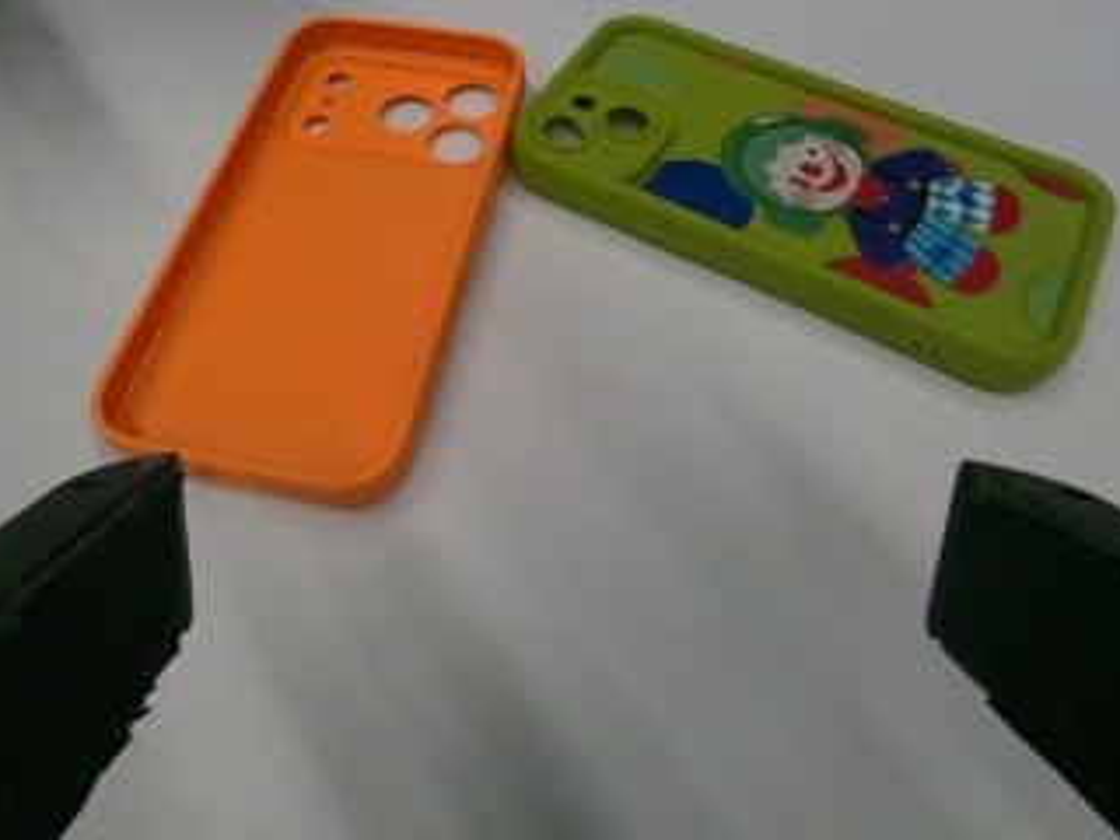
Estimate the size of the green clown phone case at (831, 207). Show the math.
True size ≈ 14.8 cm
Edge pixels: (534, 103), (1086, 296)
Size in pixels = √((1086 − 534)² + (296 − 103)²) = 585 px
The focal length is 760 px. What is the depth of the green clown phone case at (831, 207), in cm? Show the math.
Depth = focal length × true size ÷ size in pixels = 760 × 14.8 ÷ 585 = 19.2 cm
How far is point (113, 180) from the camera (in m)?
0.224
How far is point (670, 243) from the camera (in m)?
0.201
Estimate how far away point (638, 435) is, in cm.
17.9
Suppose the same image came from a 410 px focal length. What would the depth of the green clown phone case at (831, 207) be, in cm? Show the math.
Depth = focal length × true size ÷ size in pixels = 410 × 14.8 ÷ 585 = 10.4 cm
